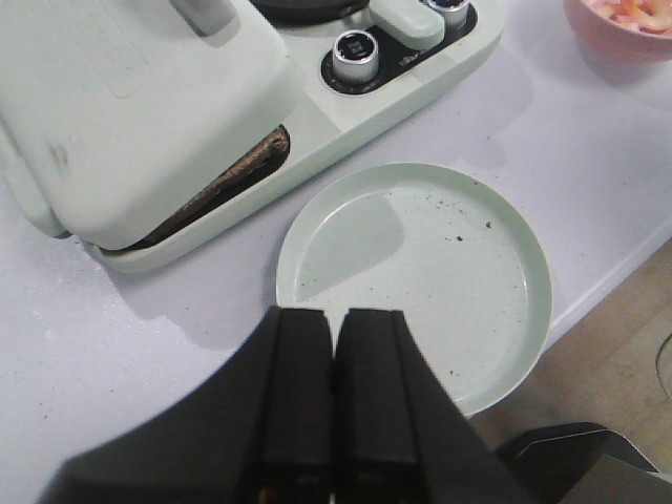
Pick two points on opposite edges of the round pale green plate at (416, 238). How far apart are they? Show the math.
Physical size ≈ 18.3 cm
Opposite edges: (310, 202), (544, 340)
Size in pixels = √((544 - 310)² + (340 - 202)²) = 272 px
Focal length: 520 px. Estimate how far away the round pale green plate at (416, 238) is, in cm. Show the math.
Distance from the camera = focal length × physical size / size in pixels = 520 × 18.3 / 272 = 35.0 cm
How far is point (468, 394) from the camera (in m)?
0.33
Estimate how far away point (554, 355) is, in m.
1.05
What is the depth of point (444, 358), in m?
0.34
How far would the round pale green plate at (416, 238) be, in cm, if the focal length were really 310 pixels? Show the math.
Distance from the camera = focal length × physical size / size in pixels = 310 × 18.3 / 272 = 20.9 cm
